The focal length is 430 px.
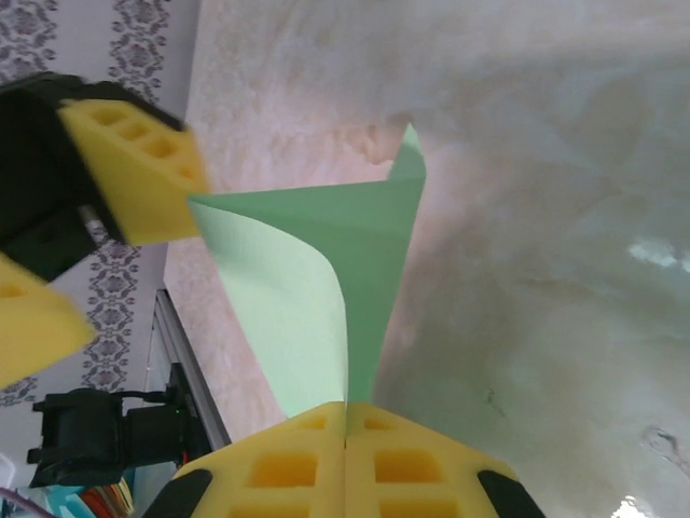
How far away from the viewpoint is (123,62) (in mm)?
594

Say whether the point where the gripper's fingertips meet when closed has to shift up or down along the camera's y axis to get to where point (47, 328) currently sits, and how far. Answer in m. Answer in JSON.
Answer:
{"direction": "up", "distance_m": 0.022}

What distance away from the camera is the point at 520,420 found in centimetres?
14.1

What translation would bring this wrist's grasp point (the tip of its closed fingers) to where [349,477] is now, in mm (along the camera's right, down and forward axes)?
(0, -4, -32)

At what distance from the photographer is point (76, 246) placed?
16.3 cm

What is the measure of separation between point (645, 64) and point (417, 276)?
10.7 centimetres

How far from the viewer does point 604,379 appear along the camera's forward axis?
0.394 ft

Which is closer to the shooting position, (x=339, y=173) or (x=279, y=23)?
(x=339, y=173)

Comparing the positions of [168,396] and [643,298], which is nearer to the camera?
[643,298]

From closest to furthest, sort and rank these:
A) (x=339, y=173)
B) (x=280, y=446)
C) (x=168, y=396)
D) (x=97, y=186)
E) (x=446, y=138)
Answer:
(x=280, y=446) < (x=97, y=186) < (x=446, y=138) < (x=339, y=173) < (x=168, y=396)

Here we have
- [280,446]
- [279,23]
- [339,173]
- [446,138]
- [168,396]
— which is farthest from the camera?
[168,396]

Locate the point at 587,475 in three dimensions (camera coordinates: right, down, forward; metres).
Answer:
(0.070, 0.062, 0.122)

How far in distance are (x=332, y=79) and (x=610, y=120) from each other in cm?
17.8

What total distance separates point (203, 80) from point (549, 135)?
20.23 inches

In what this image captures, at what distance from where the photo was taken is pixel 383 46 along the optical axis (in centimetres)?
21.9

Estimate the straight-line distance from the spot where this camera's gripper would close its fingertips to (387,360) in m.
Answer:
0.110

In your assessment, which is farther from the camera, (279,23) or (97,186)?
(279,23)

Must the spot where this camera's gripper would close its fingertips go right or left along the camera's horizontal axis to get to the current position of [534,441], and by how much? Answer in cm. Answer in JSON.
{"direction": "right", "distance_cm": 6.1}

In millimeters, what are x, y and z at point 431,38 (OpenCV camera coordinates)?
(39, -101, 189)

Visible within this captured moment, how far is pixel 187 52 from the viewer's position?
61.8 cm

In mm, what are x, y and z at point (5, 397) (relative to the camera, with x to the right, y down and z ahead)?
(-526, 207, 649)

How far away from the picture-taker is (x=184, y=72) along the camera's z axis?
0.624m

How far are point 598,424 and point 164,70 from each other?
2.240ft

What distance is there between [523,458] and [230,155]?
37.6 cm

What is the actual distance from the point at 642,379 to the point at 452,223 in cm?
8.4

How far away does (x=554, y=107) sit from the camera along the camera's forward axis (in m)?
0.138

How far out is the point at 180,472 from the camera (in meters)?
0.063
